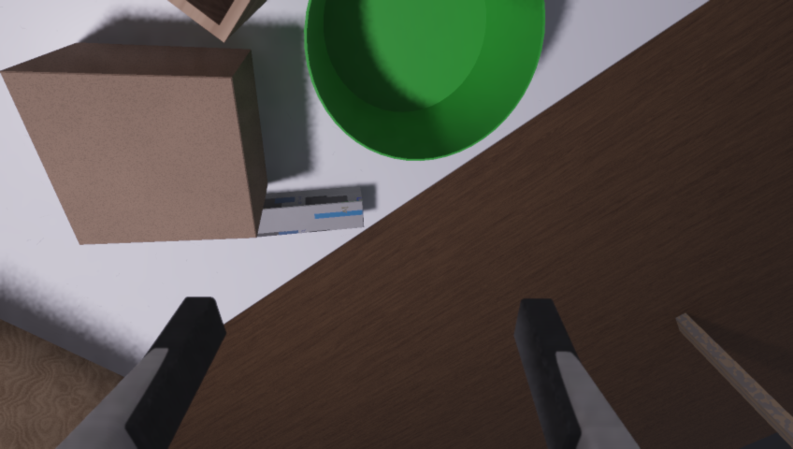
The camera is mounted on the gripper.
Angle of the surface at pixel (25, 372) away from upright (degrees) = 0
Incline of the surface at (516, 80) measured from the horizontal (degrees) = 87
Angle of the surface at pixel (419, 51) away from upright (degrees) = 90
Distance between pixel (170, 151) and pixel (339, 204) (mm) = 165
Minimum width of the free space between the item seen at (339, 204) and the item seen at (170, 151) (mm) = 10
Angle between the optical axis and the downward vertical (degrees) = 35
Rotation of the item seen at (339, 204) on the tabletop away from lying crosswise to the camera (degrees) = 0
